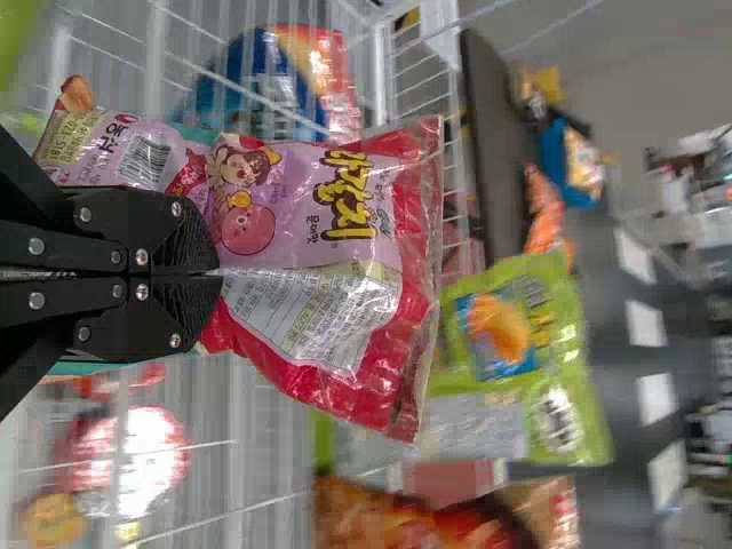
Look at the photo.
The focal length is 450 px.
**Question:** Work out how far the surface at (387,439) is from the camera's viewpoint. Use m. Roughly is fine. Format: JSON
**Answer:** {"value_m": 0.34}

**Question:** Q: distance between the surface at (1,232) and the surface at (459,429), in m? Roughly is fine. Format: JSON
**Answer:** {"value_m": 0.31}

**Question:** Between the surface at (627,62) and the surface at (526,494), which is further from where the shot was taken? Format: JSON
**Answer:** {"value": "surface at (627,62)"}

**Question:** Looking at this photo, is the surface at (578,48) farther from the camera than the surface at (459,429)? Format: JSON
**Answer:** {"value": true}

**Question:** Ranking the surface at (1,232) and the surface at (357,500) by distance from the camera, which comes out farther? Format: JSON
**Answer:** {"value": "surface at (357,500)"}

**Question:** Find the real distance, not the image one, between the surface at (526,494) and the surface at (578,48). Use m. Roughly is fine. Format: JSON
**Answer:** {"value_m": 1.65}

